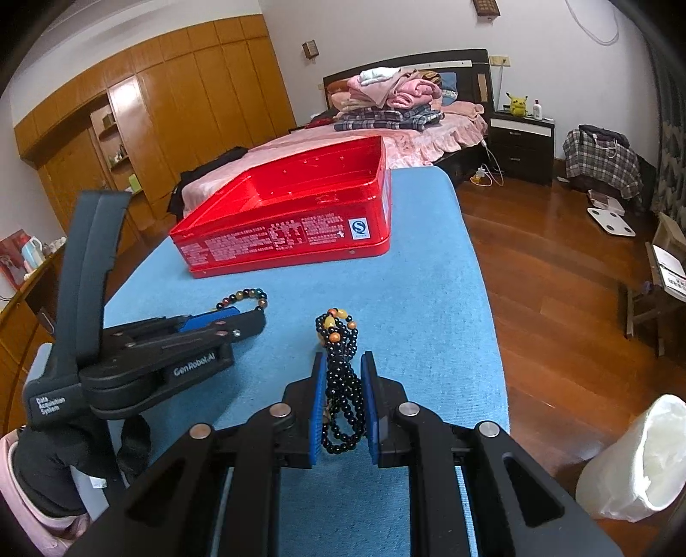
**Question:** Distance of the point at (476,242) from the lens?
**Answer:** Close to 103.6 cm.

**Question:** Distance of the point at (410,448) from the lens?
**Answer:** Close to 6.3 cm.

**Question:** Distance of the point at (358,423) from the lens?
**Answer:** Close to 10.8 cm.

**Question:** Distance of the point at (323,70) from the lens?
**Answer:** Close to 231.3 cm.

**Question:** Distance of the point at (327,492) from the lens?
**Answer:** Close to 10.1 cm.

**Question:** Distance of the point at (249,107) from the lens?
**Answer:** Close to 269.8 cm.

